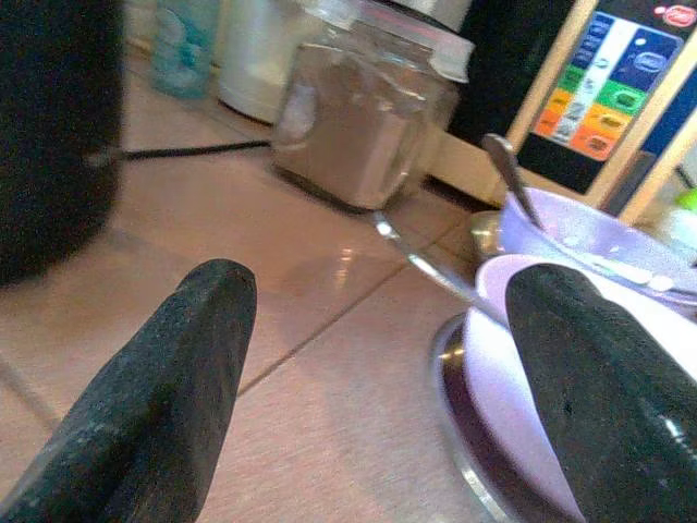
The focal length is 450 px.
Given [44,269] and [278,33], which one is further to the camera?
[278,33]

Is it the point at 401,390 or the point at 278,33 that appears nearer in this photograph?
the point at 401,390

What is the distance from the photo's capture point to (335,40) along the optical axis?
0.303 metres

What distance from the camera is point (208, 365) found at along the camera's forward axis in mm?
73

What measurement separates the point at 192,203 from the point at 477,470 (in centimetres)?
23.0

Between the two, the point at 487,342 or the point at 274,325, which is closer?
the point at 487,342

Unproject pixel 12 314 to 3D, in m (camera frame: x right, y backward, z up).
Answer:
(-0.137, -0.176, -0.022)

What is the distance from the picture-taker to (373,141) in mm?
319

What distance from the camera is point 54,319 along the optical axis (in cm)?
18.1

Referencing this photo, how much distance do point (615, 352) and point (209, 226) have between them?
248mm

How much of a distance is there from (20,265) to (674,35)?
1.446ft

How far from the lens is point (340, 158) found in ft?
1.093

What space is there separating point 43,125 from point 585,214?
1.207ft

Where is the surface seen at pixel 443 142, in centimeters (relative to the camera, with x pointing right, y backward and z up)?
(9.1, -43.0, 11.5)

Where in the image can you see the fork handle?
(426, 268)

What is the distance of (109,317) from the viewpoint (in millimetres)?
192

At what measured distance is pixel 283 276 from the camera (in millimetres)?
258

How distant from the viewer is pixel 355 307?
0.256 m
